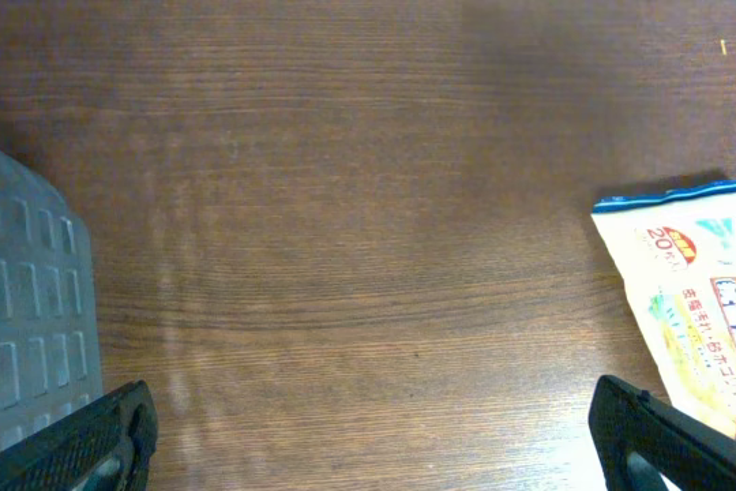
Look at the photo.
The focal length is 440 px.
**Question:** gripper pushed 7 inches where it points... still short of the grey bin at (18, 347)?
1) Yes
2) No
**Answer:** 2) No

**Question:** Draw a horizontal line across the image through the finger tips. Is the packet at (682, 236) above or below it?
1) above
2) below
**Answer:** 1) above

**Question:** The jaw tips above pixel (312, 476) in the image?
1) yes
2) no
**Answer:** 1) yes

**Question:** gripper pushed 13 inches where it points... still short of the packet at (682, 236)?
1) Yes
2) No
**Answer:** 2) No

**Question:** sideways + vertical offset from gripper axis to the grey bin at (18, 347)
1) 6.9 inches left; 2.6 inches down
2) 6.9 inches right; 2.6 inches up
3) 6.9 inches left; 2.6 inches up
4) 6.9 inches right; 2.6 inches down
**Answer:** 1) 6.9 inches left; 2.6 inches down

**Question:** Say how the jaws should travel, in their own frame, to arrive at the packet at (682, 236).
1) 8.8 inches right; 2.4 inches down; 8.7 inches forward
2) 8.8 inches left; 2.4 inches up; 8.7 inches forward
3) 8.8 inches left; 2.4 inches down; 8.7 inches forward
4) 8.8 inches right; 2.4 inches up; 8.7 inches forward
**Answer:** 1) 8.8 inches right; 2.4 inches down; 8.7 inches forward

